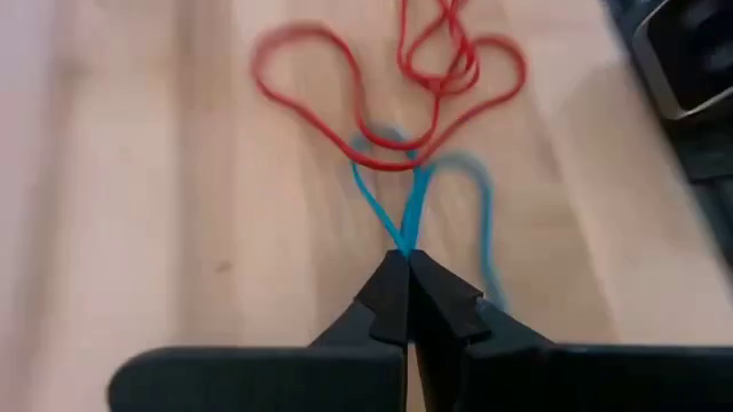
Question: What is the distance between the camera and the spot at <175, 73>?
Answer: 14.4 cm

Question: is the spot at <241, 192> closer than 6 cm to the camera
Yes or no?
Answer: no

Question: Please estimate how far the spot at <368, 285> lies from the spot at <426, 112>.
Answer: 8.2 cm

